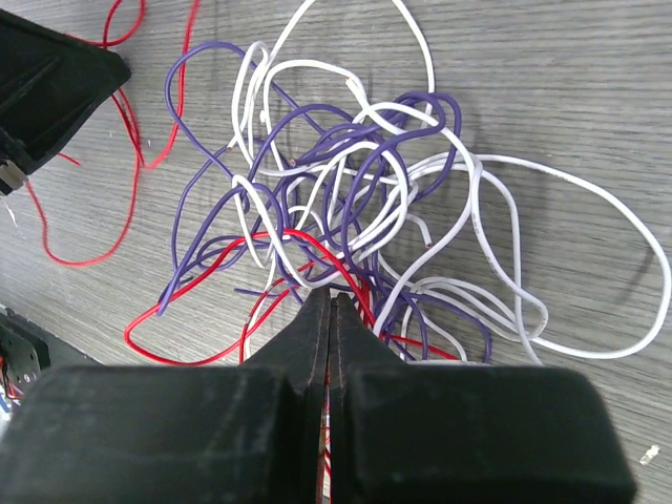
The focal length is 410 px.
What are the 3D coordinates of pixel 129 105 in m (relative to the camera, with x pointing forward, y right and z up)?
(0.218, -0.111, 0.078)

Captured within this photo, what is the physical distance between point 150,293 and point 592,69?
245 mm

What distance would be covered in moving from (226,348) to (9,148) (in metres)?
0.13

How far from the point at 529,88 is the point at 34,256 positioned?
36.8 centimetres

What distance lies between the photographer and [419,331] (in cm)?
16.1

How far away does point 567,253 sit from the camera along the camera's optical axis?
0.419 feet

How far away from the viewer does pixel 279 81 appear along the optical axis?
0.545ft

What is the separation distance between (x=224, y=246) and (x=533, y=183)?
144 mm

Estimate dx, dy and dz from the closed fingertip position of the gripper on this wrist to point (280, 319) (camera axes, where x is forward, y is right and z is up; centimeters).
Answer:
(5.0, -2.5, -1.5)

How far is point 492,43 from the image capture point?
0.12 meters

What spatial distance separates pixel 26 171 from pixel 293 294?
4.69 inches

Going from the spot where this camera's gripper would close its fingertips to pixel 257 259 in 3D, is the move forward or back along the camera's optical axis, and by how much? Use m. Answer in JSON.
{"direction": "forward", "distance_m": 0.030}

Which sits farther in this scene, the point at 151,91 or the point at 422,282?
the point at 151,91

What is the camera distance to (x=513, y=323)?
13.8 centimetres

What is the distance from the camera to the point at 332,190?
0.15 meters

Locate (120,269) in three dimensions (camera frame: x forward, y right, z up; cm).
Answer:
(26.4, -14.0, -1.1)

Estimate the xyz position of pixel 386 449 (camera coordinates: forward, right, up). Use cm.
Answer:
(3.1, 0.4, -1.5)

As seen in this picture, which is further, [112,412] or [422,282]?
[422,282]

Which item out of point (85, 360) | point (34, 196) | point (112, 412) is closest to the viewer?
point (112, 412)

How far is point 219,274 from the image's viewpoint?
0.21 m

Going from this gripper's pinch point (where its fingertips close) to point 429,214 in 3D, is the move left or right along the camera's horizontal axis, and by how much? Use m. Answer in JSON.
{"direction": "right", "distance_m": 0.036}

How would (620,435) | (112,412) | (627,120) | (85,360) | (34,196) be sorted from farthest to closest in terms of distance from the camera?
(85,360)
(34,196)
(620,435)
(627,120)
(112,412)

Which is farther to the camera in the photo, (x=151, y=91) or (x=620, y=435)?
(x=151, y=91)

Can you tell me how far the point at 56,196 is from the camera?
283 millimetres

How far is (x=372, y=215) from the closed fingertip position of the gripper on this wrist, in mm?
36

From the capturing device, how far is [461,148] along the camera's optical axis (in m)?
0.12

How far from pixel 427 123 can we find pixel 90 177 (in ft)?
0.72
